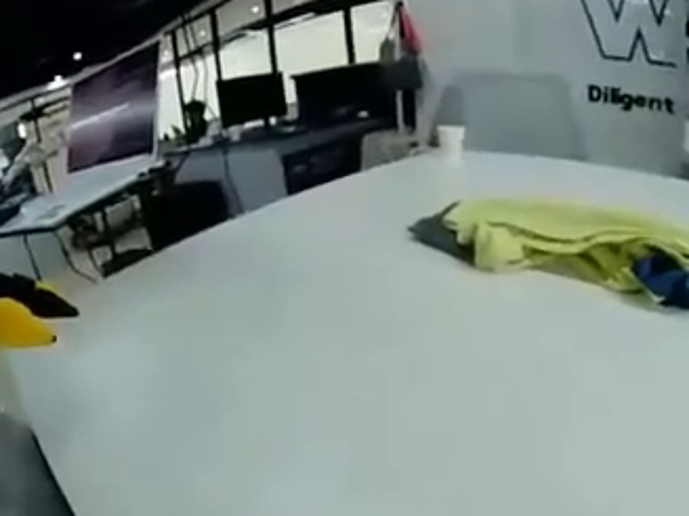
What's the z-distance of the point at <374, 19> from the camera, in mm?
3498 mm
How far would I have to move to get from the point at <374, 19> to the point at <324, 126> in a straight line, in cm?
166.4 cm
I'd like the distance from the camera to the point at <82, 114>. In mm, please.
821 mm
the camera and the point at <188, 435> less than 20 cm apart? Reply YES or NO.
NO
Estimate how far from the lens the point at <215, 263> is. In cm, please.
58.0 cm
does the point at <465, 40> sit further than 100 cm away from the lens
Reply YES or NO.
YES
